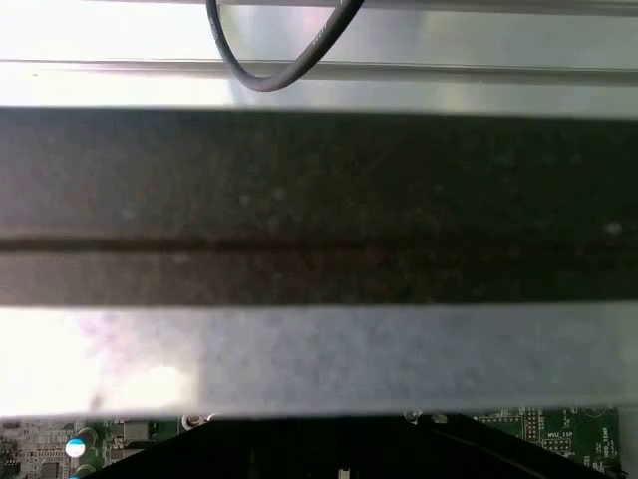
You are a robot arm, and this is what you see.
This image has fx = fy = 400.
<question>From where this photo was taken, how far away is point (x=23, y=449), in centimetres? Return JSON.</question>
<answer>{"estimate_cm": 16.5}</answer>
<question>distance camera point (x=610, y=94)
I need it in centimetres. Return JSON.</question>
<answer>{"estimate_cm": 22.3}</answer>
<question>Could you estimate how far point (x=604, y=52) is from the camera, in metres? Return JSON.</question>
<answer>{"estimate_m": 0.222}</answer>
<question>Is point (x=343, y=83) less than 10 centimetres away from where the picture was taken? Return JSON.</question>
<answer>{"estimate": false}</answer>
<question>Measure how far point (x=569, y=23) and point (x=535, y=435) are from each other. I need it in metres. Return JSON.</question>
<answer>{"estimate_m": 0.221}</answer>
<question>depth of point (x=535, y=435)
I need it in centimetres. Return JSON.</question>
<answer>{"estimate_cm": 17.7}</answer>
